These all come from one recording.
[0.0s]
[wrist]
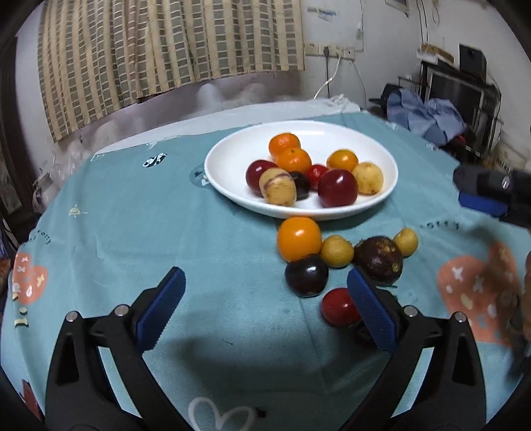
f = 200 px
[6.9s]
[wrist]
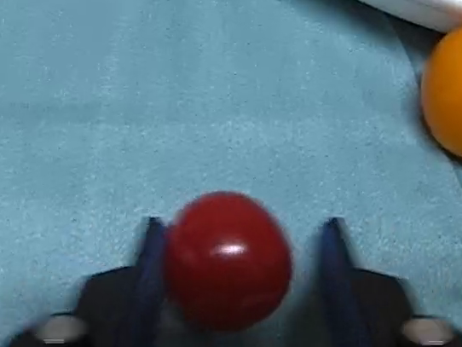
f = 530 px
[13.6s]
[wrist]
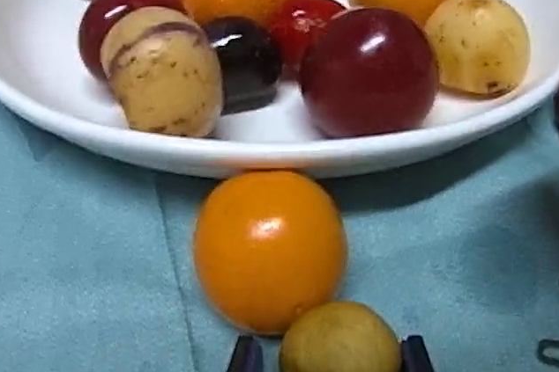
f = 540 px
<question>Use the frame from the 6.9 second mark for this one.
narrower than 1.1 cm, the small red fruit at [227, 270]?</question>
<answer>No</answer>
